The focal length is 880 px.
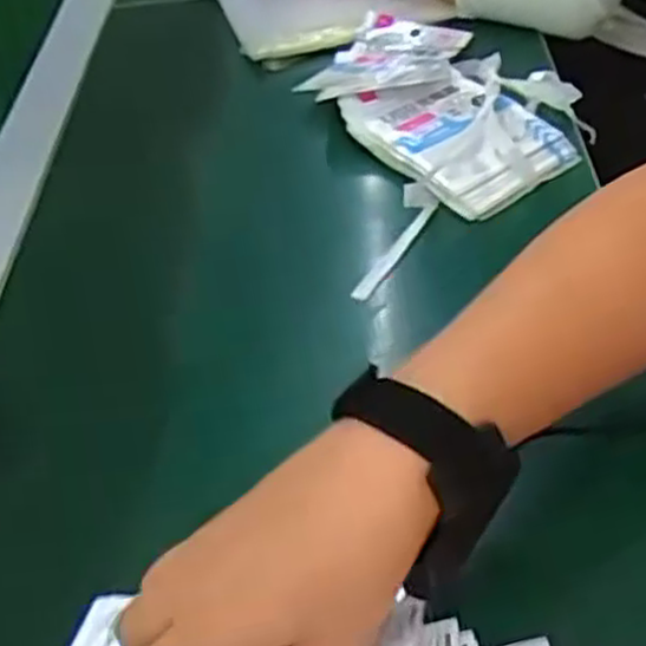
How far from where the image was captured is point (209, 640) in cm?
31.2

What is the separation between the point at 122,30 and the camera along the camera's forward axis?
3.015ft

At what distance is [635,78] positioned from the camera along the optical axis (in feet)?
3.016

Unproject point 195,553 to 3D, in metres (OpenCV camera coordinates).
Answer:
(-0.046, 0.086, 0.336)

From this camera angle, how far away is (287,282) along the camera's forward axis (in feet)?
2.595

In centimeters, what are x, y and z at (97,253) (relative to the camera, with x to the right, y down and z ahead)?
(-17.3, -5.4, 73.2)

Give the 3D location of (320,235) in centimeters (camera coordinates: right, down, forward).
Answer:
(0.1, -7.5, 77.1)

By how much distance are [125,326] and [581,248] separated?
488mm

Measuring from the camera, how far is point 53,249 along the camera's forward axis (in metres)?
0.715

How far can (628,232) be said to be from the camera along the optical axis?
373mm

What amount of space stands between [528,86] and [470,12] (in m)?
0.154

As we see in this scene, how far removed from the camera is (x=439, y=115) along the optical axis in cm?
64.2

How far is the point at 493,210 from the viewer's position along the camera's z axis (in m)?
0.587

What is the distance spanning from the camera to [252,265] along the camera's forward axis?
2.522ft
